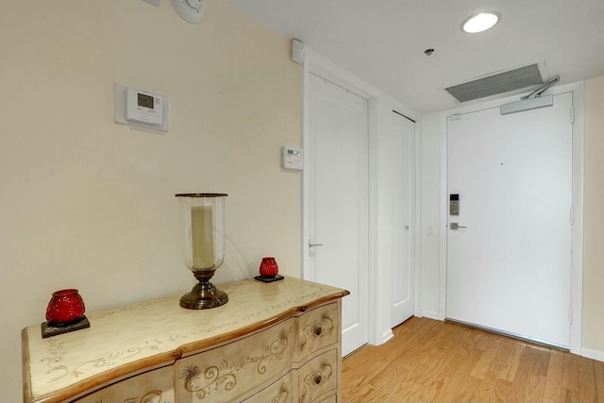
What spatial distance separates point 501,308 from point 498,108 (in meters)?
1.92

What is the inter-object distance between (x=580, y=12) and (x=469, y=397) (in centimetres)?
231

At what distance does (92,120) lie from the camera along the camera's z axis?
1.01 meters

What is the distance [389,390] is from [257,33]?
237cm

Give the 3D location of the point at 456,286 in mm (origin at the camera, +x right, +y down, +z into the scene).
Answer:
(1616, 889, 2986)

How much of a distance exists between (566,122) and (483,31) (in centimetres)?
146

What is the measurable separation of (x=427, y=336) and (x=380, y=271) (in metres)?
0.87

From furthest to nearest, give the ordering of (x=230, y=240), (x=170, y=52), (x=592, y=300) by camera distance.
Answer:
1. (x=592, y=300)
2. (x=230, y=240)
3. (x=170, y=52)

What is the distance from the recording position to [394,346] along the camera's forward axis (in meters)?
2.51

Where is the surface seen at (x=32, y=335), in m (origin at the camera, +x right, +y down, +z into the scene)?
(-0.76, 0.38, 0.81)

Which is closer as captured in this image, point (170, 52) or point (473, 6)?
point (170, 52)

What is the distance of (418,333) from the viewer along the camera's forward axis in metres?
2.79

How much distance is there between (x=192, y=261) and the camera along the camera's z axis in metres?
1.09

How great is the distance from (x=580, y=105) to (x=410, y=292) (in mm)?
2254

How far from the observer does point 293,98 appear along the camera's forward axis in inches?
68.4

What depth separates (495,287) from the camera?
9.07 ft

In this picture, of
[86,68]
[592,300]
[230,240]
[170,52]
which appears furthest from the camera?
[592,300]

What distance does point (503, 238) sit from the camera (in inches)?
107

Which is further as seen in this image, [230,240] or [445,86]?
[445,86]

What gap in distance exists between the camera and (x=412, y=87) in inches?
97.0

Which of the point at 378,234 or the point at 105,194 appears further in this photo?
the point at 378,234

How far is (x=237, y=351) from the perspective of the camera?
0.89m

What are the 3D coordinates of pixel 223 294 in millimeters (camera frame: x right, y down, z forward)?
(-305, 362, 1105)
